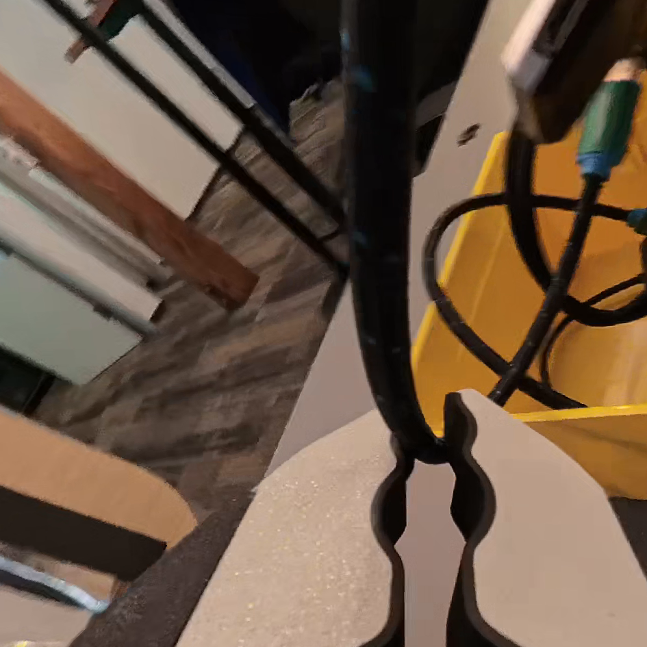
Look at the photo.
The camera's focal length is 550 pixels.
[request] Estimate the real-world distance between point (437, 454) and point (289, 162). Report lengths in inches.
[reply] 101 inches.
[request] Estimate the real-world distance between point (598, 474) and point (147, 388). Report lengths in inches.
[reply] 140 inches.
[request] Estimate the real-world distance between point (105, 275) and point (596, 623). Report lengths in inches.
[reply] 172 inches.
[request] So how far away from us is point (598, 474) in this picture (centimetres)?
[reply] 22 centimetres.
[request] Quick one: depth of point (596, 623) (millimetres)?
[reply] 60 millimetres.
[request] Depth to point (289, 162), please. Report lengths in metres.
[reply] 2.58 metres.
